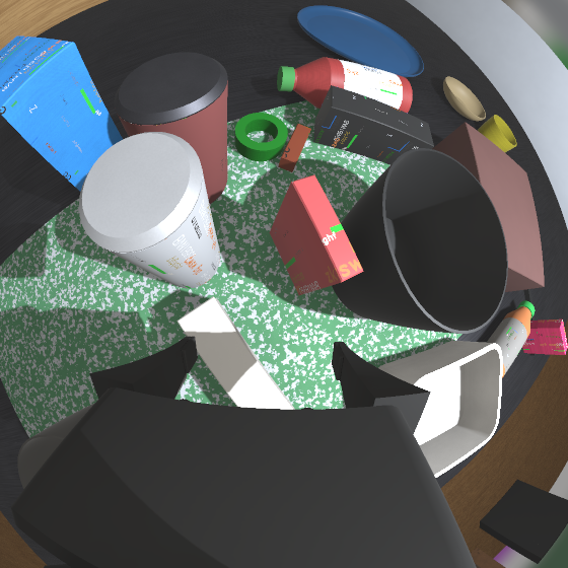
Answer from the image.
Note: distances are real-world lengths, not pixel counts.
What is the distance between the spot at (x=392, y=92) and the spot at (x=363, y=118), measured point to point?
around 7.8cm
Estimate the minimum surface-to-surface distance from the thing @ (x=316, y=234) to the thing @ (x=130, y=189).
around 4.6cm
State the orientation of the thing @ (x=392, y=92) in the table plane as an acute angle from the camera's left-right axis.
around 7 degrees
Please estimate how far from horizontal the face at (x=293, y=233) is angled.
around 90 degrees
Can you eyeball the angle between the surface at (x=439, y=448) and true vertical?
around 0 degrees
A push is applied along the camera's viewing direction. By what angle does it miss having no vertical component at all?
around 77 degrees
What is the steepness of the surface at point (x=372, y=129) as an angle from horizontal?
around 90 degrees
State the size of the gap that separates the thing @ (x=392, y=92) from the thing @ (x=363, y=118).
around 0.4cm
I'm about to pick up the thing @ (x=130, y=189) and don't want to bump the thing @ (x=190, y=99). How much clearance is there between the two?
around 1.6cm
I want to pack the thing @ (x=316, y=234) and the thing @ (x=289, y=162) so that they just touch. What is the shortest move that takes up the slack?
around 5.9cm
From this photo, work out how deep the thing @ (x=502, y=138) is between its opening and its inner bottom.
around 4.8cm
